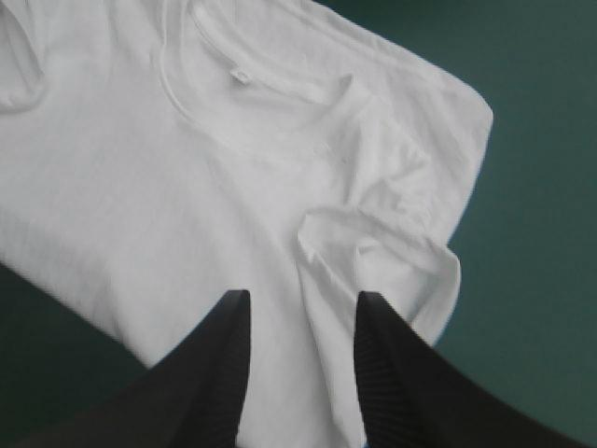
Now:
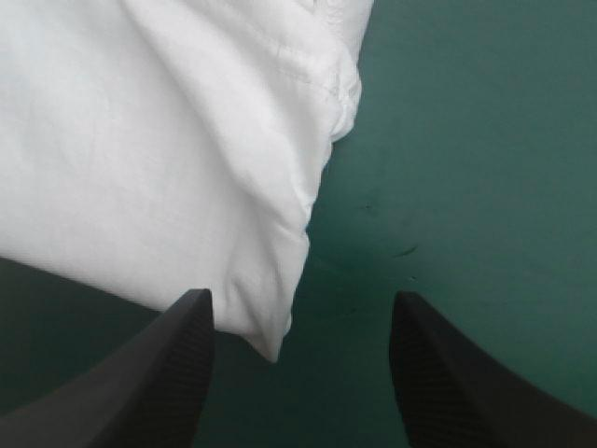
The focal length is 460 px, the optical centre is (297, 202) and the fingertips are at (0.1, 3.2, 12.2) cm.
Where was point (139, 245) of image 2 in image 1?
[260, 416]
